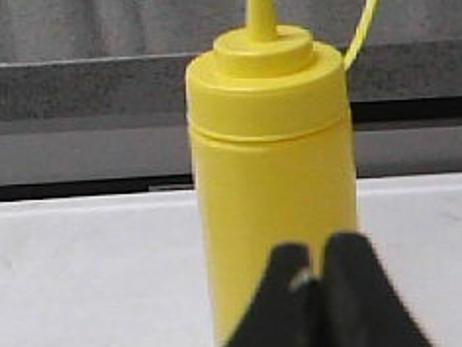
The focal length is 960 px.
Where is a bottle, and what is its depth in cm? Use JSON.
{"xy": [267, 95], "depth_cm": 35.1}
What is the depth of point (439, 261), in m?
0.547
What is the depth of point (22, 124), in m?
0.657
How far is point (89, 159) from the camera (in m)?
0.663
